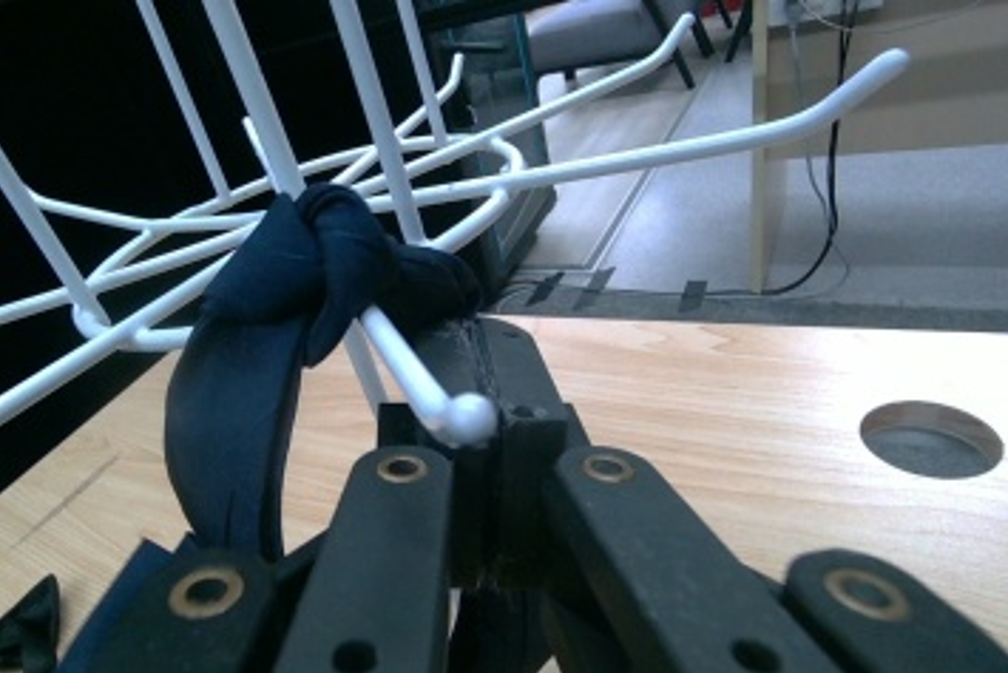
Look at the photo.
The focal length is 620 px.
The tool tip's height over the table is 177 millimetres.
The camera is 243 millimetres above the table.
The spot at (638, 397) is 0 millimetres above the table.
